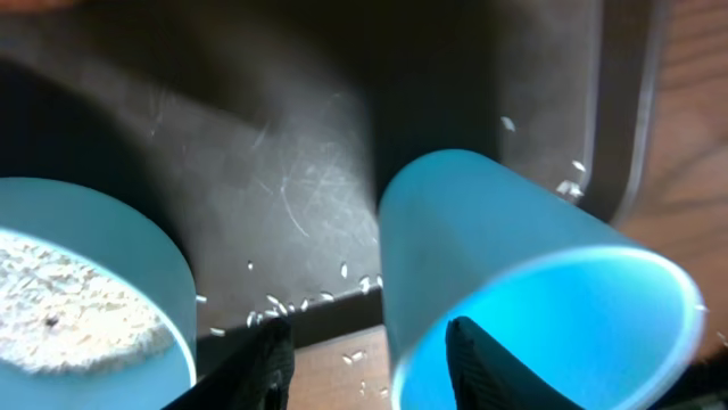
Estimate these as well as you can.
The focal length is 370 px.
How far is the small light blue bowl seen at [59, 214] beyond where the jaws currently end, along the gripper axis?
~2.6 cm.
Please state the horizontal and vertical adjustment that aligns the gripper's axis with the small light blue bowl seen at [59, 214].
9.1 cm left; 2.2 cm up.
